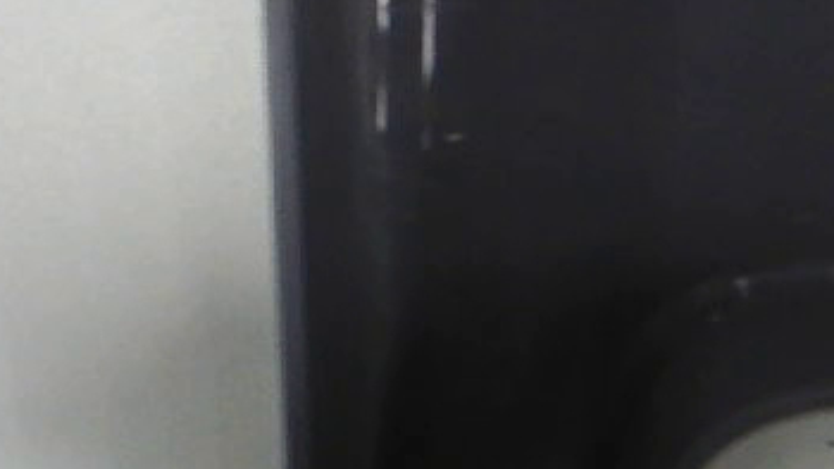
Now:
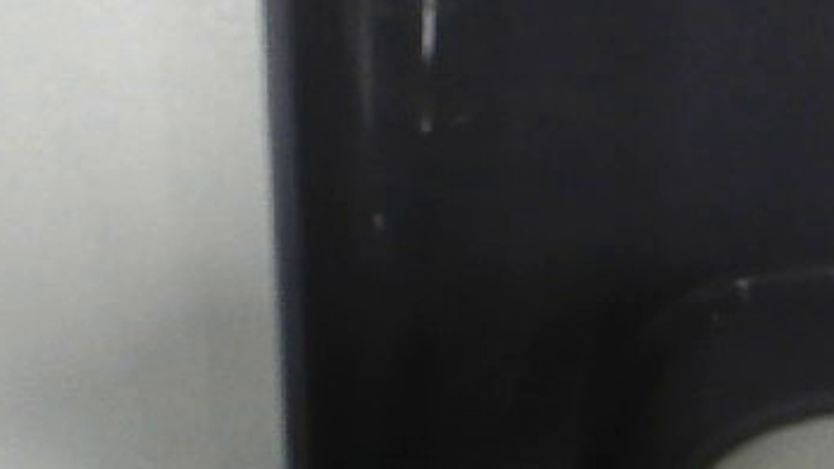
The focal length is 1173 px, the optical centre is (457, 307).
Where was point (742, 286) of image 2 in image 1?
moved
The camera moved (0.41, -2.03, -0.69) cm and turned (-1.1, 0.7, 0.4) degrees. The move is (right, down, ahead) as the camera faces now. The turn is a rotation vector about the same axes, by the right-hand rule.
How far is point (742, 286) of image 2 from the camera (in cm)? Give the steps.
Same point in image 1: it moved, so can't triangulate
Depth by eye ≈ 11.2 cm
